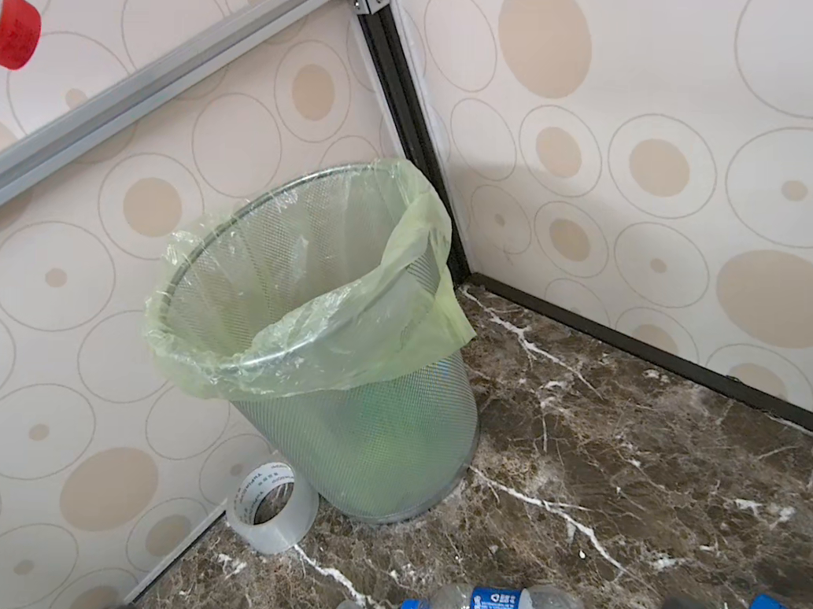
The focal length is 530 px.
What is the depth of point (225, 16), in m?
0.54
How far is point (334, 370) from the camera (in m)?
0.39
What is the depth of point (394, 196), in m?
0.52
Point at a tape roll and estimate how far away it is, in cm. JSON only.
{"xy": [271, 525], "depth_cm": 58.2}
